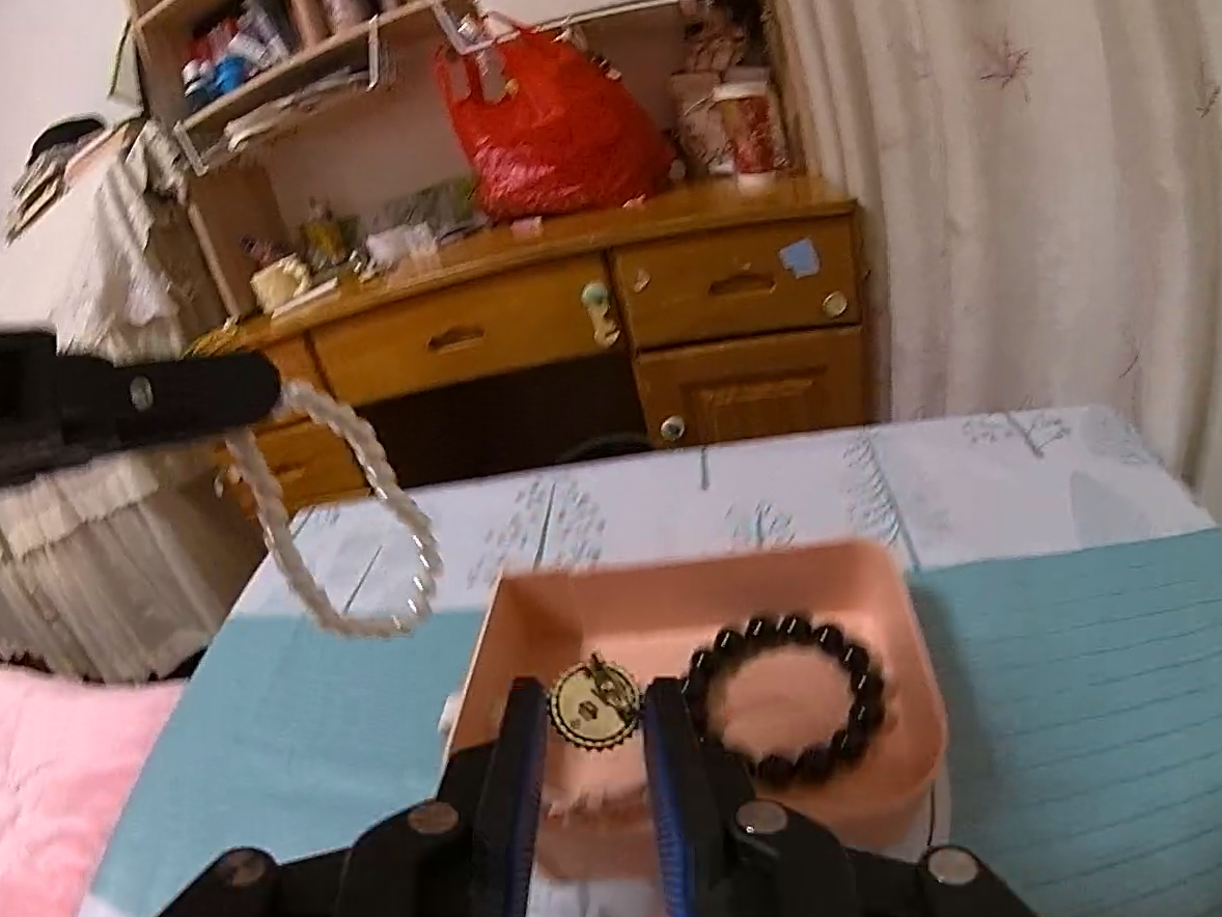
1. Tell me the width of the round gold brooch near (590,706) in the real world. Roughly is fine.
19 millimetres
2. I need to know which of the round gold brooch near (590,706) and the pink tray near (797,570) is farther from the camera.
the pink tray
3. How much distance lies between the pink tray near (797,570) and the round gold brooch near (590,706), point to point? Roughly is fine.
170 millimetres
